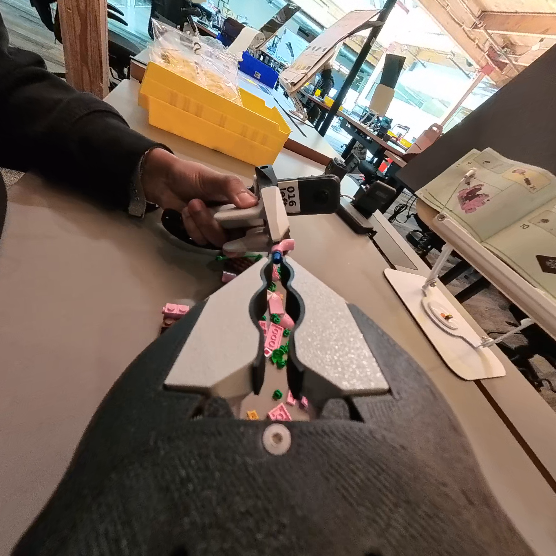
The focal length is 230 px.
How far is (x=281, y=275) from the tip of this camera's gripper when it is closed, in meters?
0.026

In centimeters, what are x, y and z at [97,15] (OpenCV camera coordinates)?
(-95.8, -139.7, 124.0)

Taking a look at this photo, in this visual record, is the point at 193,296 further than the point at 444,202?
No

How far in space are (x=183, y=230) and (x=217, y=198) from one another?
0.063m

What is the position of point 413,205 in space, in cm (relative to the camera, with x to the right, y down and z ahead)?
(207.0, -110.0, 355.1)

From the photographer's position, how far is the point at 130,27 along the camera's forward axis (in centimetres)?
333.4

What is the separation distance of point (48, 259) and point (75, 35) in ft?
6.271

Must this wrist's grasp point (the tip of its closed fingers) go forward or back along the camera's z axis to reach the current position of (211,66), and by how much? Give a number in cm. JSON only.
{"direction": "forward", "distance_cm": 38.7}

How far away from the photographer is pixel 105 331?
18.3 cm

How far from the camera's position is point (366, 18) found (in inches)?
38.69

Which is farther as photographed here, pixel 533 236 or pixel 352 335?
pixel 533 236

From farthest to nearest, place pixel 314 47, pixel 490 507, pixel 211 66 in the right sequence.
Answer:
pixel 314 47, pixel 211 66, pixel 490 507

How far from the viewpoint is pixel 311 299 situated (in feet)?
0.316

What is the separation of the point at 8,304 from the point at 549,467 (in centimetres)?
59.0

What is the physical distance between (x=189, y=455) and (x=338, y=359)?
0.148ft

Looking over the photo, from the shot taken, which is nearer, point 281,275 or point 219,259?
point 281,275

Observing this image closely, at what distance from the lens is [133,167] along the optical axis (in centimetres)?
25.1

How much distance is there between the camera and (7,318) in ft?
0.531

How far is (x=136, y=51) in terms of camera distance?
1.742 m

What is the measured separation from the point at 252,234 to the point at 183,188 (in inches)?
3.62

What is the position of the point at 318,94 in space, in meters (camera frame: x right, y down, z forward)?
(0.719, -3.259, 4.150)

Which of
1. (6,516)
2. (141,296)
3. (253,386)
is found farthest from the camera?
(141,296)

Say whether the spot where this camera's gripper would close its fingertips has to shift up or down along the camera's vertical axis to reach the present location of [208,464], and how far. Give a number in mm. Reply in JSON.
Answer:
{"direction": "down", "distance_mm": 51}

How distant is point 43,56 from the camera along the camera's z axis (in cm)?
211.6

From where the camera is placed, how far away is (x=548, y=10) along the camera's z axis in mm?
3773

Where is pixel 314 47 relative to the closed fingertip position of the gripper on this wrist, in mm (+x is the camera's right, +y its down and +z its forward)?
(177, -1110, 985)

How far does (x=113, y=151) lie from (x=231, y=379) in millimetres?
295
